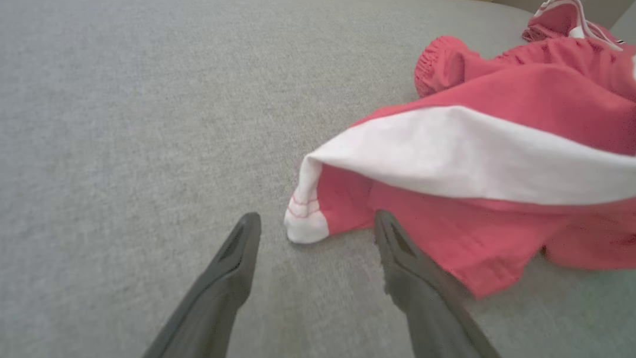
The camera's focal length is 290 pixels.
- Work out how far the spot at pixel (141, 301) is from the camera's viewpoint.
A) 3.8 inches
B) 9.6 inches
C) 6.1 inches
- A) 3.8 inches
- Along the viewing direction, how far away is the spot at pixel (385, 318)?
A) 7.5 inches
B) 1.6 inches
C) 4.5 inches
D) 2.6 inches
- C) 4.5 inches
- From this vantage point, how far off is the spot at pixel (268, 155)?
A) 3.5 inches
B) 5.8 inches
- B) 5.8 inches
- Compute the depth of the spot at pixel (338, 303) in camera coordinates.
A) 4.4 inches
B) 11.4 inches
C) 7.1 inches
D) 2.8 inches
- A) 4.4 inches
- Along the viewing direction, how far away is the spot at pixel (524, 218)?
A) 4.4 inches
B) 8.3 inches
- A) 4.4 inches
